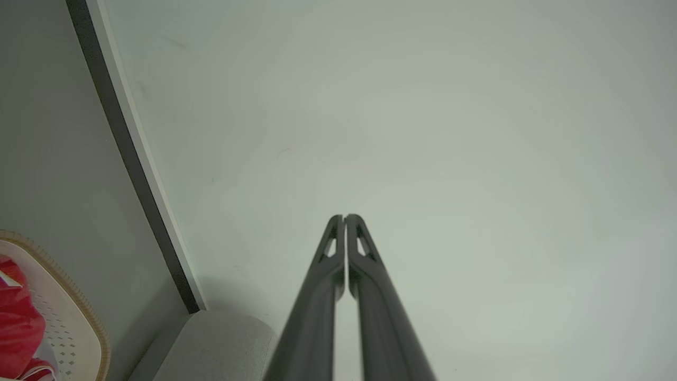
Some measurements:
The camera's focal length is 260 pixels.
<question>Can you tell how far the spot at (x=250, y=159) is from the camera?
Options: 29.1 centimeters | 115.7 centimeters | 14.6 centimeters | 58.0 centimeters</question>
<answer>58.0 centimeters</answer>
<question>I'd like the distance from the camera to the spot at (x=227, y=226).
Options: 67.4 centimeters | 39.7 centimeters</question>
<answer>67.4 centimeters</answer>
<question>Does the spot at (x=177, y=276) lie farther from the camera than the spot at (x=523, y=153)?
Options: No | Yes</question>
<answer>Yes</answer>
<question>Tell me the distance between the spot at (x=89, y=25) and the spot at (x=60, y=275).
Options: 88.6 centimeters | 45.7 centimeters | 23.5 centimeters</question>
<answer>45.7 centimeters</answer>
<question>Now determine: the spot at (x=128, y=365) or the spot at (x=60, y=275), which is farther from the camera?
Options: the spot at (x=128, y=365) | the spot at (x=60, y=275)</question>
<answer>the spot at (x=128, y=365)</answer>
